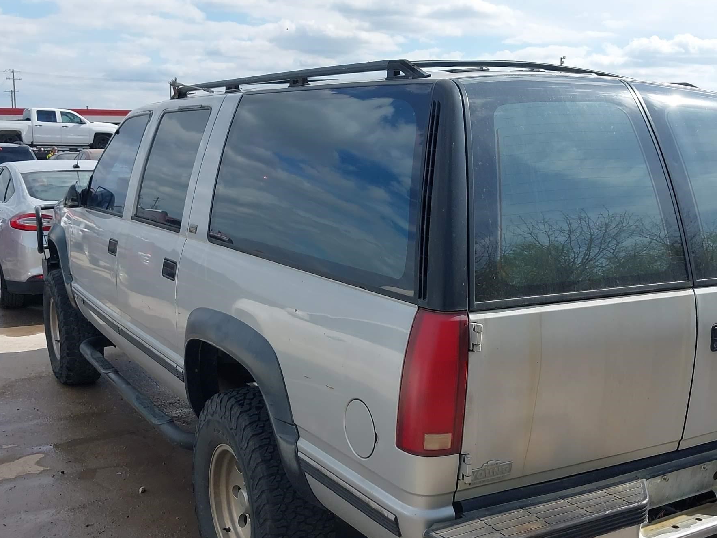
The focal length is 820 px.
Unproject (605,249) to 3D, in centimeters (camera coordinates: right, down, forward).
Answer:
(79, -6, 261)

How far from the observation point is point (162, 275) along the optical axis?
13.2 ft

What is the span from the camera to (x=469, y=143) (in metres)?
2.47

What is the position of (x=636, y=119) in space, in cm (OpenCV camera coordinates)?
(96, -52, 285)

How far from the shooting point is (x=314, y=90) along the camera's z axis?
3208mm

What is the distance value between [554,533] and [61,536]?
2.75 meters

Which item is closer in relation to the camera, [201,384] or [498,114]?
[498,114]

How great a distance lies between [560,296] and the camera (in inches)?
97.6

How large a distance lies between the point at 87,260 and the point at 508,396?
3792 mm

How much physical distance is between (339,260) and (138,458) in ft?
9.53

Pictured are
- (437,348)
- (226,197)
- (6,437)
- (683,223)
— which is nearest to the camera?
(437,348)

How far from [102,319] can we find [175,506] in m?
1.39

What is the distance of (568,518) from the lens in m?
2.32

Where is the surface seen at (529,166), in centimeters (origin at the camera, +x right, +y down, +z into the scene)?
(53, -32, 256)

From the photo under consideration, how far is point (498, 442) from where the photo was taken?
2.37 metres

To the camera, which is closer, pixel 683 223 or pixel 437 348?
pixel 437 348

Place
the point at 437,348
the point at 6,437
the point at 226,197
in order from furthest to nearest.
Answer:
the point at 6,437, the point at 226,197, the point at 437,348

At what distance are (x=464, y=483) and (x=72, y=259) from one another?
428 centimetres

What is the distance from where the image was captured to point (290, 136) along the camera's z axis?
3.25m

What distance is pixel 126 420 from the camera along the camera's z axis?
227 inches

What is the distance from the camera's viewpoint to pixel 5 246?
884 cm

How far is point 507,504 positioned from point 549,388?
369 mm

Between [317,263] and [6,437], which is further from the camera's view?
[6,437]
